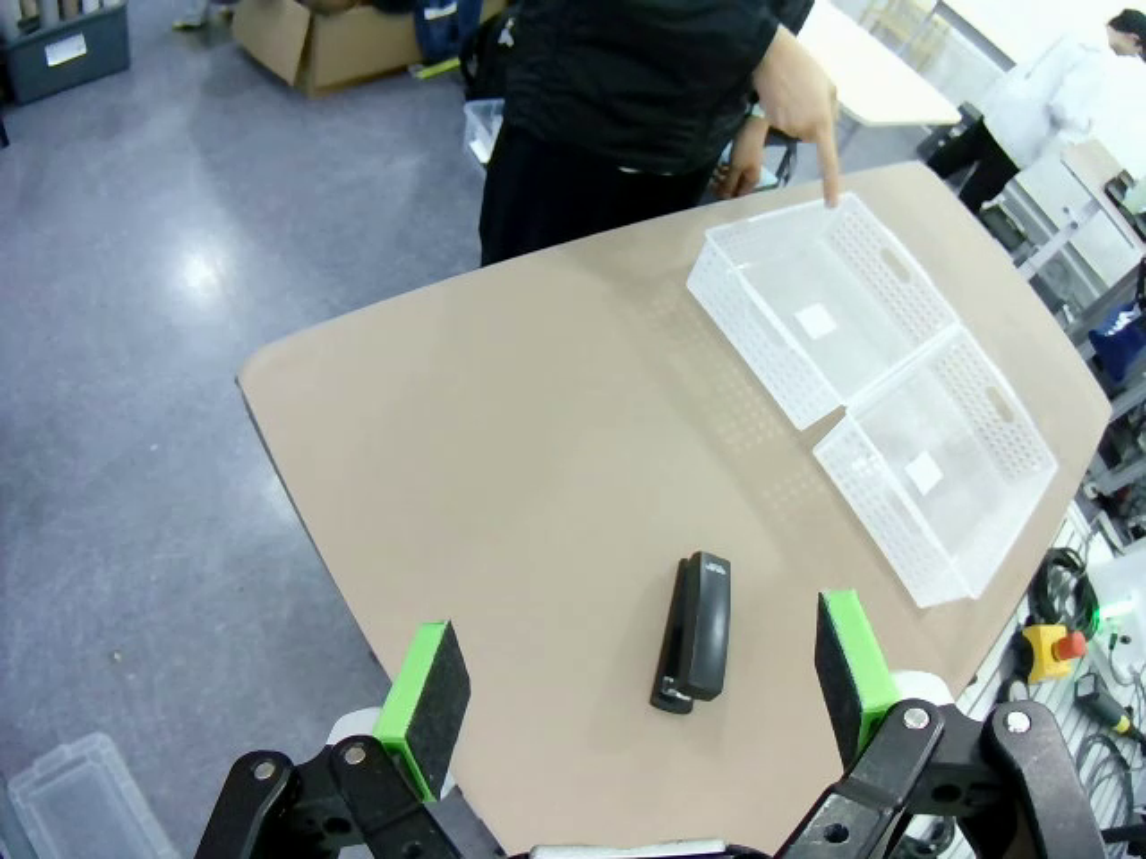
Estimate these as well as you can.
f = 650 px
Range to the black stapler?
About 43cm.
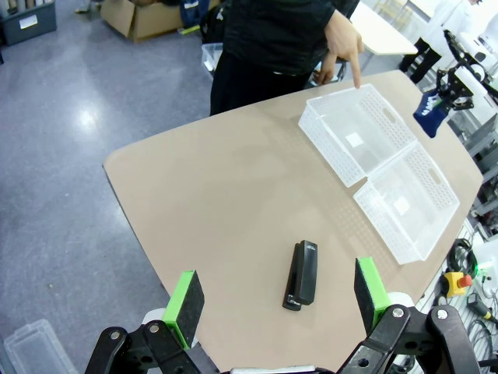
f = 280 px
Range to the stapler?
About 43cm.
